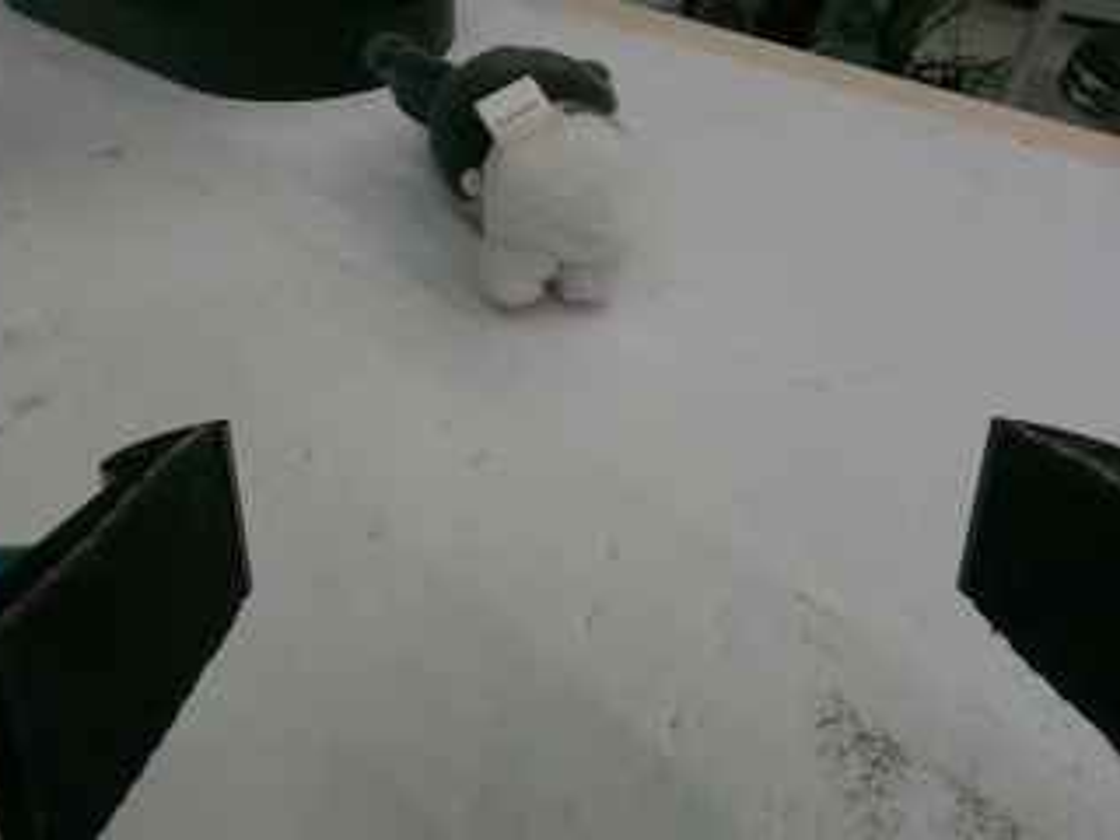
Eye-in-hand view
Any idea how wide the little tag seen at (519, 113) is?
Maybe 1.8 cm.
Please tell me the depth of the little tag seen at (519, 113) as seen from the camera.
I'd say 20.7 cm.
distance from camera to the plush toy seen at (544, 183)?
That's 20.6 cm.
